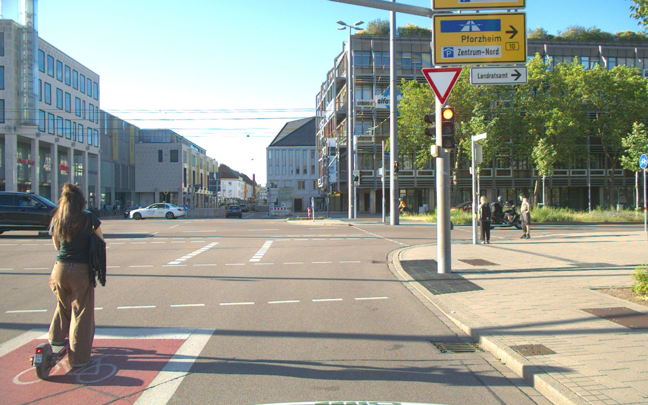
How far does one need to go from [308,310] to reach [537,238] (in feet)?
49.5

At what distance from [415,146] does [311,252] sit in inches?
2081

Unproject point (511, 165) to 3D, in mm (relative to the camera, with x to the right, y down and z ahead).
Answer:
(24757, -4379, 74165)

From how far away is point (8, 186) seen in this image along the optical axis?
60.0 metres

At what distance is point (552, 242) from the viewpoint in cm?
1815

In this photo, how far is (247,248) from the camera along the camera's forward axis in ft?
55.6

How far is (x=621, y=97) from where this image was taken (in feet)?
191

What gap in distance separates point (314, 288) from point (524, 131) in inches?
2070

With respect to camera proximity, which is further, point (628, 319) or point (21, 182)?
point (21, 182)

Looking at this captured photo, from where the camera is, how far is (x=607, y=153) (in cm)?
6361

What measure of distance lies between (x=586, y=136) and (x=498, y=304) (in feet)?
227

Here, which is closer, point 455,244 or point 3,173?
point 455,244

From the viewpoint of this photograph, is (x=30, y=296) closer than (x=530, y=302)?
No

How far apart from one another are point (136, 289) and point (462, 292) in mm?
5355

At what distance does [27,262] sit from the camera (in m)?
13.1

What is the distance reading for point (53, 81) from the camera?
70214mm

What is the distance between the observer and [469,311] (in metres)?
7.46

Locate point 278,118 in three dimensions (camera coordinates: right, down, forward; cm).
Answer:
(-349, -522, 3720)

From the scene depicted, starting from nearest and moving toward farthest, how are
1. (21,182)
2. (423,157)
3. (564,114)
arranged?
(564,114)
(423,157)
(21,182)

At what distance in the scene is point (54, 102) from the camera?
70.1 meters

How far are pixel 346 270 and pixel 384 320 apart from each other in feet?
15.3

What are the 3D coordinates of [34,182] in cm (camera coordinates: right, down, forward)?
(-3525, -187, 6521)

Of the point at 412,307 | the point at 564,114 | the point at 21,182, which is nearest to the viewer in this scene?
the point at 412,307
